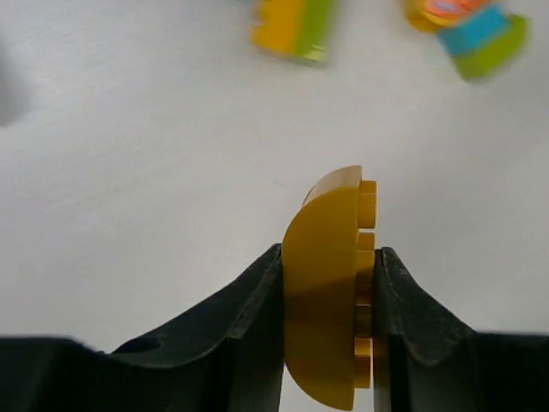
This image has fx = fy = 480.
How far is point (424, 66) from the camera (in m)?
0.332
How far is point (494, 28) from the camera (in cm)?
30.6
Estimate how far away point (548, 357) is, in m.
0.033
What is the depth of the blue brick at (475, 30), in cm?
30.4
